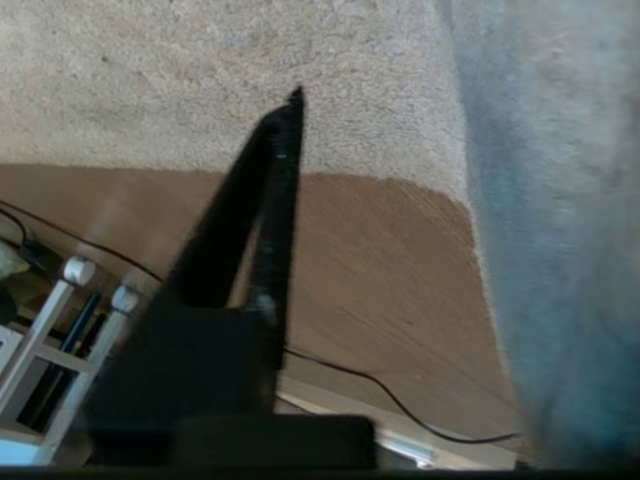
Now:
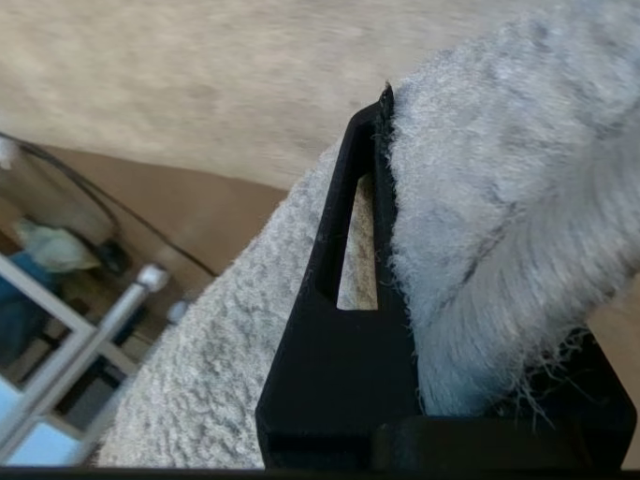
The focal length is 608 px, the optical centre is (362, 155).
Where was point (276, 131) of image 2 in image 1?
[65, 112]
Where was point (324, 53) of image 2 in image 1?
[32, 16]
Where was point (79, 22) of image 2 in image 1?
out of view
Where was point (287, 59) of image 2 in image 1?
[10, 29]
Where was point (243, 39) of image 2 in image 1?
out of view
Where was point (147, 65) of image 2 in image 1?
out of view
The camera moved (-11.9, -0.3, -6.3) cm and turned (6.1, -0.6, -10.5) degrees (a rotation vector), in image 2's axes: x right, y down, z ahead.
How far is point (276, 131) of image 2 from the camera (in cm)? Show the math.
Same point in image 1: (65, 112)
Lens distortion: small
Without the rotation = (65, 112) rotated by (-6.1, 0.6, 10.5) degrees = (81, 124)
Parallax in x = 81 - 276 = -195 px
Pixels from centre = 81 - 362 = -281 px
Depth = (focal length * move right - pixels from centre * move ahead) / parallax = (608 * (-11.9) - (-281) * (-6.3)) / (-195) = (-7235.2 - 1770.3) / (-195) = -9005.5 / (-195) = 46.2 cm
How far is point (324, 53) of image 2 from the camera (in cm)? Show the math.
Same point in image 1: (32, 16)
Lens distortion: small
Without the rotation = (32, 16) rotated by (-6.1, 0.6, 10.5) degrees = (72, 28)
Parallax in x = 72 - 324 = -252 px
Pixels from centre = 72 - 362 = -290 px
Depth = (focal length * move right - pixels from centre * move ahead) / parallax = (608 * (-11.9) - (-290) * (-6.3)) / (-252) = (-7235.2 - 1827) / (-252) = -9062.2 / (-252) = 36.0 cm
